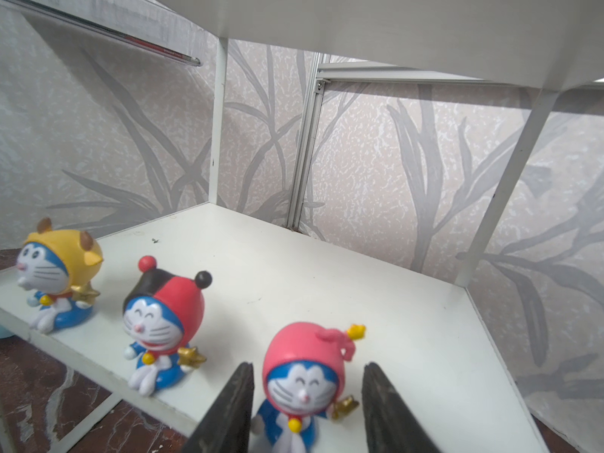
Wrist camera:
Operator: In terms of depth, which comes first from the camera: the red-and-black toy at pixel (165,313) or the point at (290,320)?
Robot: the red-and-black toy at pixel (165,313)
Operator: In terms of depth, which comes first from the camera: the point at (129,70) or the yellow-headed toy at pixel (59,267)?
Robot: the yellow-headed toy at pixel (59,267)
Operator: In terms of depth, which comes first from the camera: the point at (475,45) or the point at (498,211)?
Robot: the point at (475,45)
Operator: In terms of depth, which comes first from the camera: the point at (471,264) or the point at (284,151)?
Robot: the point at (471,264)
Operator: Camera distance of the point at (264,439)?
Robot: approx. 9.7 cm
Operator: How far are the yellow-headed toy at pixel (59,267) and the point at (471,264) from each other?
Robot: approx. 29.1 cm
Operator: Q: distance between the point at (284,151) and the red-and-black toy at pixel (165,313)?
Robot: approx. 65.5 cm
